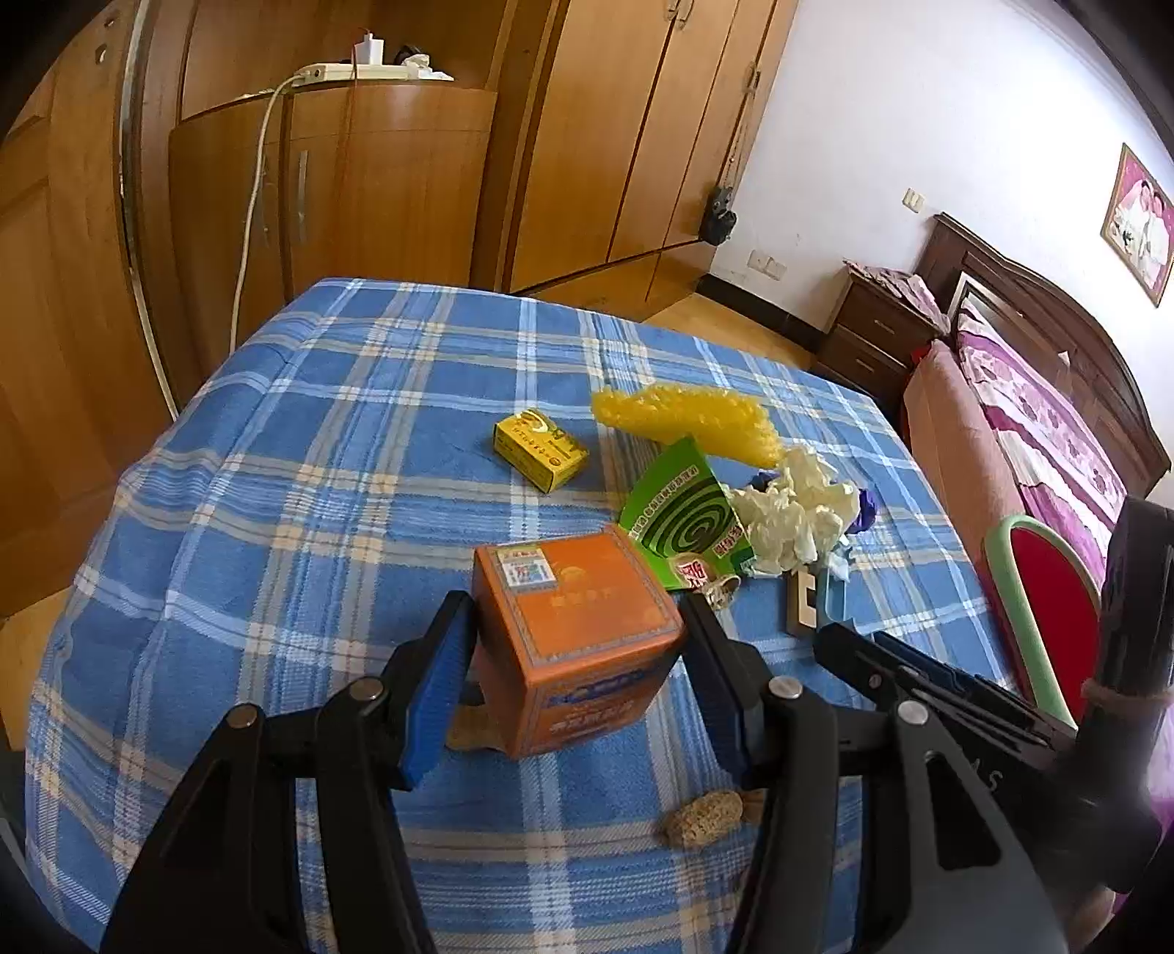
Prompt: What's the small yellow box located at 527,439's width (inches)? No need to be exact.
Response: 1 inch

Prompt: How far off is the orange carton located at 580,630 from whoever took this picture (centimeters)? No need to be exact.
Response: 10 centimeters

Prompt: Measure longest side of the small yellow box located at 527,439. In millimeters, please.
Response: 44 millimeters

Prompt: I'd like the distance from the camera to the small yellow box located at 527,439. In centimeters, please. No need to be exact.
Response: 22 centimeters

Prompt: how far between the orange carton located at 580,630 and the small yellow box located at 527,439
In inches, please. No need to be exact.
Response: 5 inches

